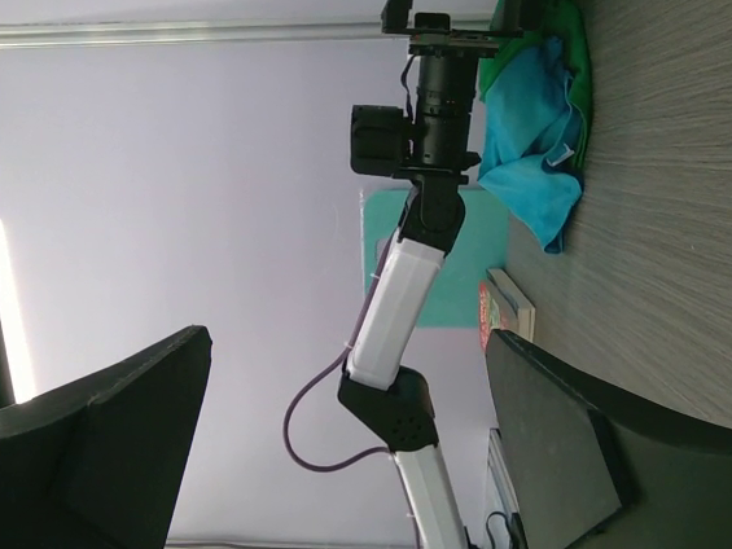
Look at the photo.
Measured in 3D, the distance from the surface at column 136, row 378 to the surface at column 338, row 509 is 107.1 cm.
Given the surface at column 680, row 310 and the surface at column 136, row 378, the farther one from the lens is the surface at column 680, row 310.
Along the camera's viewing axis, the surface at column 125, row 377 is 9.7 cm out.
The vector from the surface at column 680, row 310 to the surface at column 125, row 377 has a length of 37.3 cm.
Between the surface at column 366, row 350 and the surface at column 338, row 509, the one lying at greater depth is the surface at column 338, row 509.
